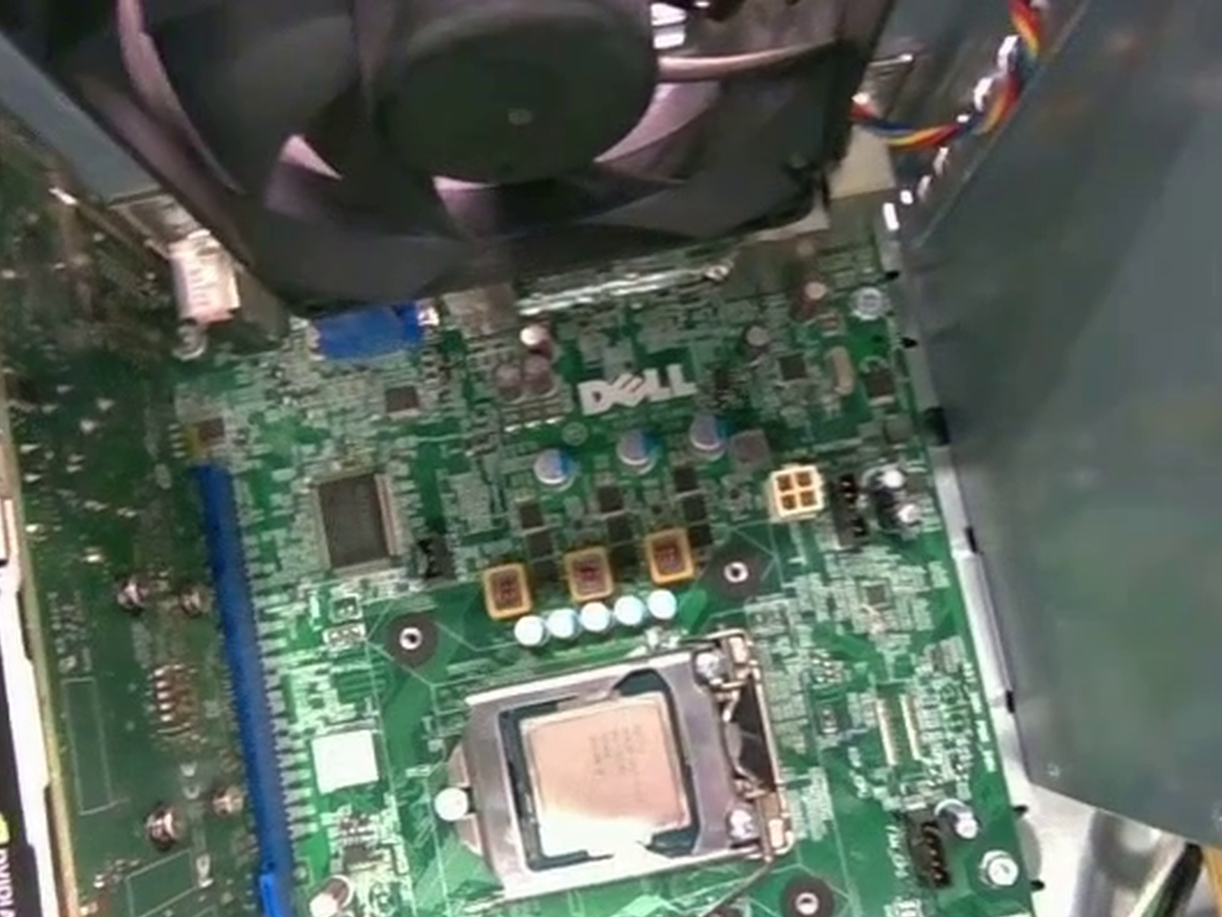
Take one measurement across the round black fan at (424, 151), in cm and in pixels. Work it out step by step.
Real span ≈ 10.0 cm
Endpoints: (139, 151), (839, 151)
Apparent span = 839 - 139 = 700 px
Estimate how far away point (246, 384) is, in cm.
21.3
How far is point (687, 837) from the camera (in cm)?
20.1
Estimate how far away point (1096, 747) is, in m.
0.179
